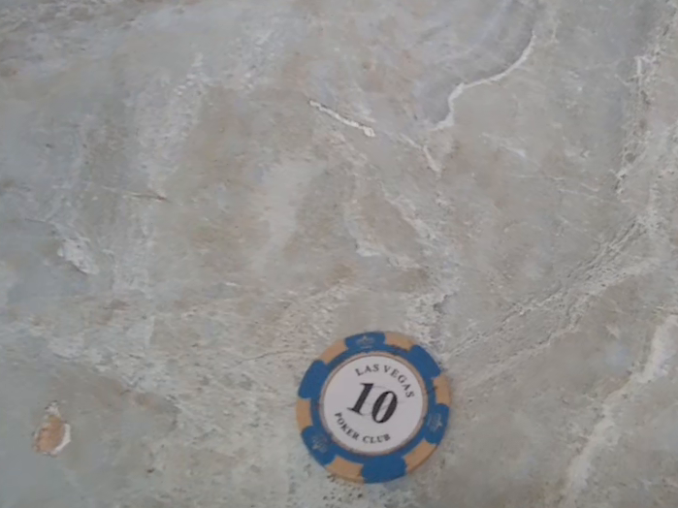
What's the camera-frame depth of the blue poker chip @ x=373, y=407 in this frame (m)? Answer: Estimated at 0.177 metres.
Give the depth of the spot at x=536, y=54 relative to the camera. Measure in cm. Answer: Maybe 26.2 centimetres.
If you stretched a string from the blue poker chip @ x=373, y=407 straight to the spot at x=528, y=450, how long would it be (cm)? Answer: Roughly 4.3 centimetres.
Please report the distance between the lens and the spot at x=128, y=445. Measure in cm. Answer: Roughly 17.9 centimetres from the viewpoint.
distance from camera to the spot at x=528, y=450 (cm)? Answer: Around 16.8 centimetres.
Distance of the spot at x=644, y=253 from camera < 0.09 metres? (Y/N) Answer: N
